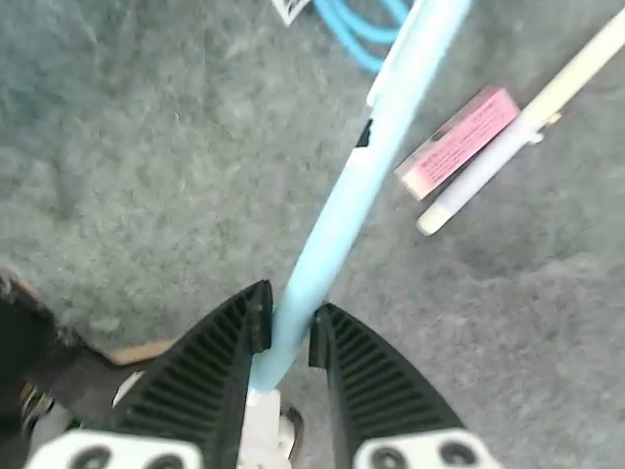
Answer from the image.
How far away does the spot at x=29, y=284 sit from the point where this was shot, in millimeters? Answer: 231
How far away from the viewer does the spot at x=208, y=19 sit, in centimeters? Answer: 19.8
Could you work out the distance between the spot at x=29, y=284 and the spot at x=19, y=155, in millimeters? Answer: 67
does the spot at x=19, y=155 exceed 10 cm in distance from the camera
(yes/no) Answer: Yes.
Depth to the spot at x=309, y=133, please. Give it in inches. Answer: 8.4
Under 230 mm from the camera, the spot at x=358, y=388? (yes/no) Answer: Yes.
